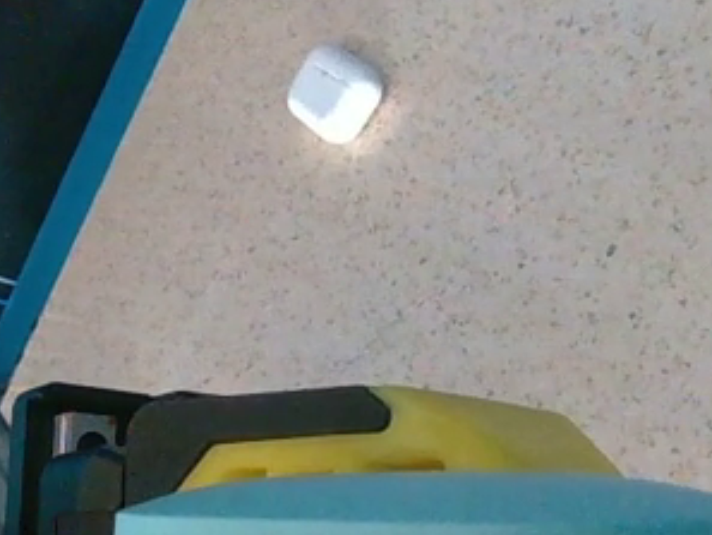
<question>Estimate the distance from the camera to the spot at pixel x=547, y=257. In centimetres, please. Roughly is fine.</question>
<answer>41</answer>
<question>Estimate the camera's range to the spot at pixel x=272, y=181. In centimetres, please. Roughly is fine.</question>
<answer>55</answer>
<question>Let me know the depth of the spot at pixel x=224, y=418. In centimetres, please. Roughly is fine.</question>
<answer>12</answer>
